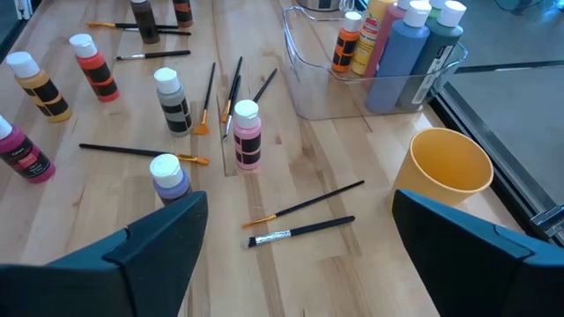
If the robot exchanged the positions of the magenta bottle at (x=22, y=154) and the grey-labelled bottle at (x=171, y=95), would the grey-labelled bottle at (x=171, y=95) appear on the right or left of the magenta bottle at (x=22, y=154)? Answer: Left
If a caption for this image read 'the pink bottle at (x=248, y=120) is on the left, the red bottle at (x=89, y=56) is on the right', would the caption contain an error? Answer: Yes
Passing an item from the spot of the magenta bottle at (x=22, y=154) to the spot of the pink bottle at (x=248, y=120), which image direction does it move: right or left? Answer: Right
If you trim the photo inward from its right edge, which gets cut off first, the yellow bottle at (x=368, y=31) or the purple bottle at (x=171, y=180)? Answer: The yellow bottle
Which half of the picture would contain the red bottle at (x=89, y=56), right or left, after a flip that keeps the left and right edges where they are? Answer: Left
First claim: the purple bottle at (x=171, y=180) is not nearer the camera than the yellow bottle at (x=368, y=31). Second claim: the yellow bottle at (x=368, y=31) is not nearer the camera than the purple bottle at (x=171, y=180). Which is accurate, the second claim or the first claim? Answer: The second claim
